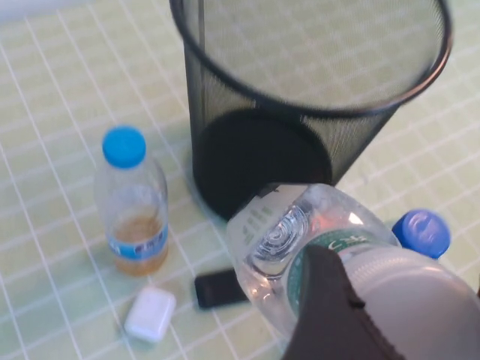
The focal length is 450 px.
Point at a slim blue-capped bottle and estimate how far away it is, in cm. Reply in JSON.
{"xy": [131, 202], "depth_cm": 38.2}
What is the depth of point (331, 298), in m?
0.083
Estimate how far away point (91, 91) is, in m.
0.646
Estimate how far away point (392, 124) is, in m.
0.661
